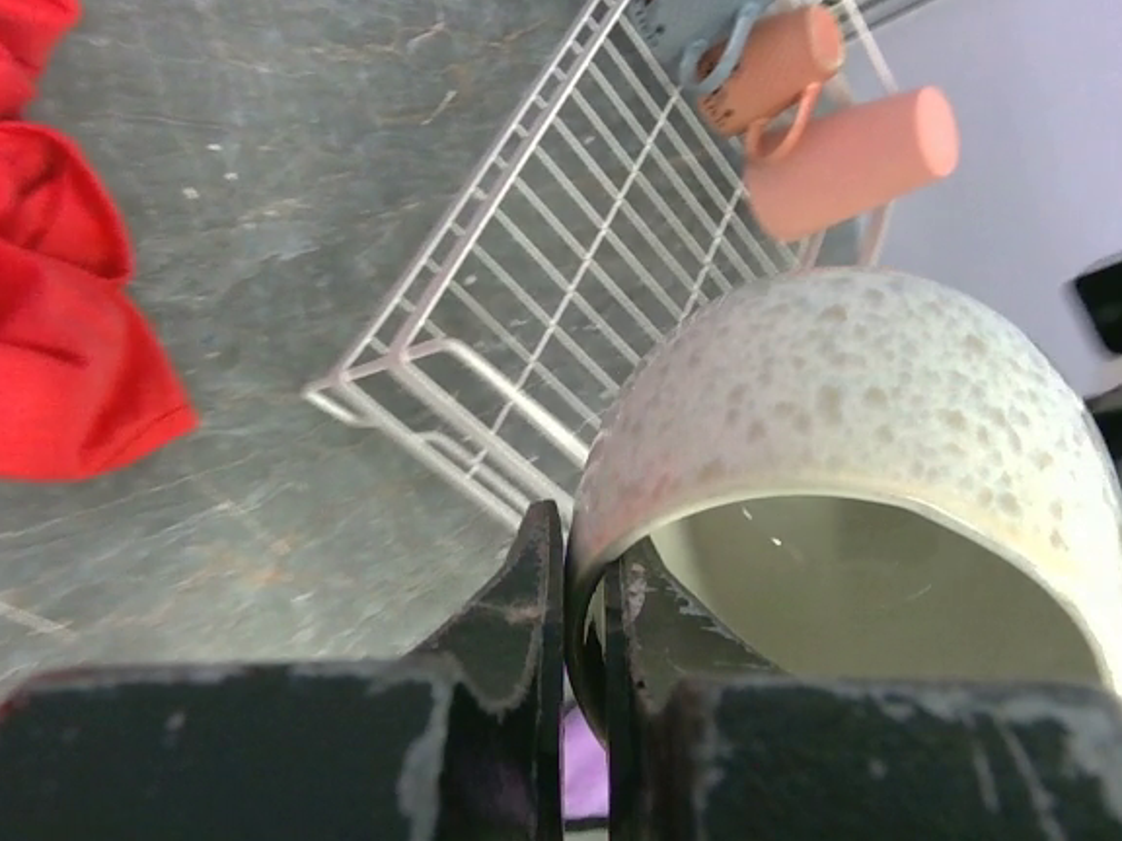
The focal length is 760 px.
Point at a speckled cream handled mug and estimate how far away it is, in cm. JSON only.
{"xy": [854, 460], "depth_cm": 9.8}
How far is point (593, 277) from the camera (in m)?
0.514
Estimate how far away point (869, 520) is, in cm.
15.8
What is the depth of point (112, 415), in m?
0.296
